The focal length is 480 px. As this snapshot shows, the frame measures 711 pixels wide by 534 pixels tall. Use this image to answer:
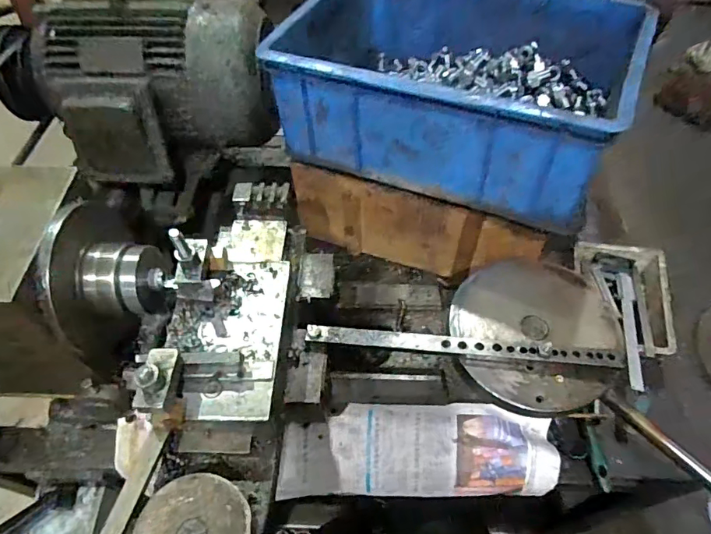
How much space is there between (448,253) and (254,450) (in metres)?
0.391

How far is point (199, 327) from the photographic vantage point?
486mm

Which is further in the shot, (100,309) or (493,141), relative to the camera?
(493,141)

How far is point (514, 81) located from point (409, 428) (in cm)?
45.6

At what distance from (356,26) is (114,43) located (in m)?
0.341

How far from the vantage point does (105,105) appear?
0.622 metres

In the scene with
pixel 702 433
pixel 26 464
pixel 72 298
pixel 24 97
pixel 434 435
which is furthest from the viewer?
pixel 702 433

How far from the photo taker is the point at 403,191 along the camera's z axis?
2.073 feet

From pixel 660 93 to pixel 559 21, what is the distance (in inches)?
71.26

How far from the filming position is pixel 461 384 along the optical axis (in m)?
0.529

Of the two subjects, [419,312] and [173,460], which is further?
[419,312]

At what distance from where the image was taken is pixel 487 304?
550mm

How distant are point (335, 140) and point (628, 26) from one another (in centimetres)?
40.2

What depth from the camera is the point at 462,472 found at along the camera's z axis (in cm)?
55.7

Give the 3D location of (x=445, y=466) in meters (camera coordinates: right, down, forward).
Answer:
(0.109, 0.240, 0.557)

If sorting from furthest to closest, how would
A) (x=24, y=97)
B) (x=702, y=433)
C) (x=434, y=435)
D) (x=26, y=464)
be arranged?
(x=702, y=433), (x=24, y=97), (x=26, y=464), (x=434, y=435)

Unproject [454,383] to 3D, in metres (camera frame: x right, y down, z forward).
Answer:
(0.112, 0.132, 0.532)

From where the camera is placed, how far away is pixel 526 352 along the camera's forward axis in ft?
1.629

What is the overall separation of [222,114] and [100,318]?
341 millimetres

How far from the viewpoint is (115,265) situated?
0.468 metres

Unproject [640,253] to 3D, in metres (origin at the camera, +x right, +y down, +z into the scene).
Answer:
(0.426, -0.017, 0.710)

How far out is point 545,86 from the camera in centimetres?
63.7

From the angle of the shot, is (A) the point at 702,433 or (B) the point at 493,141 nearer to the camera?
(B) the point at 493,141
